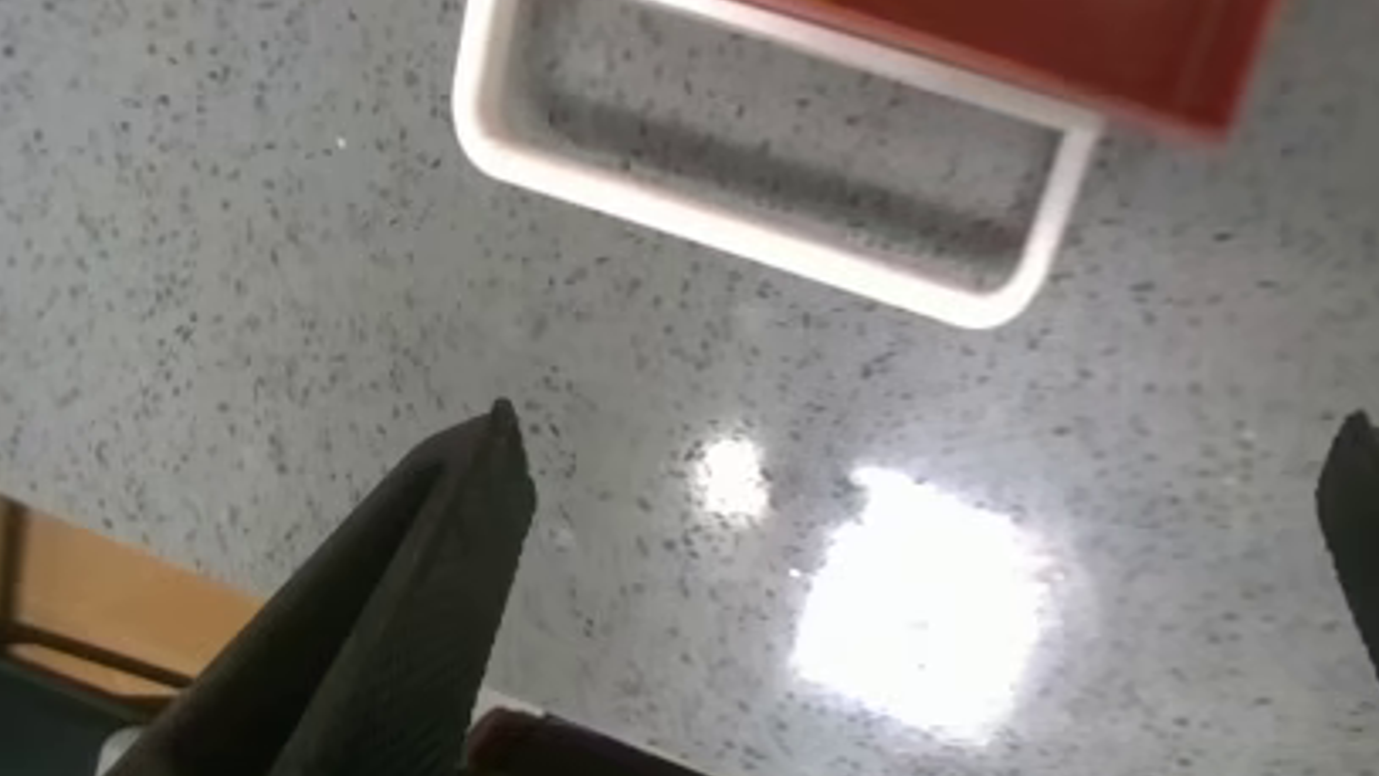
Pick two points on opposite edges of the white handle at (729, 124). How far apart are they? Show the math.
True size ≈ 14.8 cm
Endpoints: (462, 39), (1063, 230)
Size in pixels = √((1063 - 462)² + (230 - 39)²) = 631 px
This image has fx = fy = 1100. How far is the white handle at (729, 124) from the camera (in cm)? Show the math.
Depth = focal length · true size / size in pixels = 1100 · 14.8 / 631 = 25.8 cm
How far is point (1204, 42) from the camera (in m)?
0.265
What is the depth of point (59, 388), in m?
0.347
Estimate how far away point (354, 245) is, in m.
0.320
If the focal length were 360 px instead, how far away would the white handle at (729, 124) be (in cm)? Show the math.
Depth = focal length · true size / size in pixels = 360 · 14.8 / 631 = 8.4 cm
